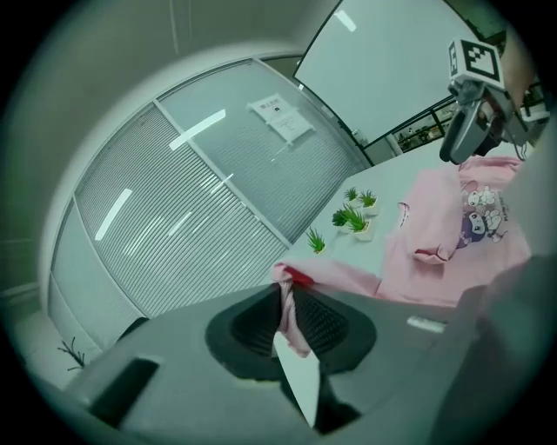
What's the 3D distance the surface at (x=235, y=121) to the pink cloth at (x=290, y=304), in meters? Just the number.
1.123
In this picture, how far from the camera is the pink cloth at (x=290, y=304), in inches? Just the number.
4.2
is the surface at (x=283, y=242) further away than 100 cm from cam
no
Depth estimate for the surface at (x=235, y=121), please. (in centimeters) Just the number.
80.4
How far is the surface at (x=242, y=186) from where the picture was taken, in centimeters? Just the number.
80.8
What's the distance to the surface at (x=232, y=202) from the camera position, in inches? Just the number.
30.5
